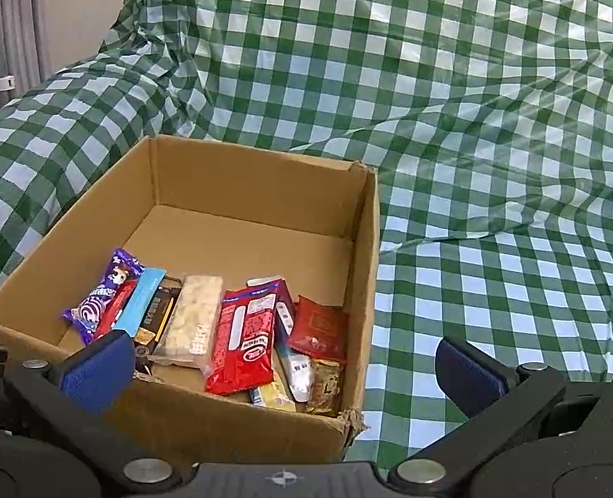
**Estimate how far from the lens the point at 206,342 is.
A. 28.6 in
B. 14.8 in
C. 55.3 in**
B.

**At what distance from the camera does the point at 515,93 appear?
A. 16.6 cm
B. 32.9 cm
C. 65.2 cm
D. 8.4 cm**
C.

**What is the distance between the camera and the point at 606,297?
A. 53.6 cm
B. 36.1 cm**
A.

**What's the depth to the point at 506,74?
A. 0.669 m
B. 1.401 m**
A.

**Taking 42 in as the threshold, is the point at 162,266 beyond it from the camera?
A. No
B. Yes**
A.

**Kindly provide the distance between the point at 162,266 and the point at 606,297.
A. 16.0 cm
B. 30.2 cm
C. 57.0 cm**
C.

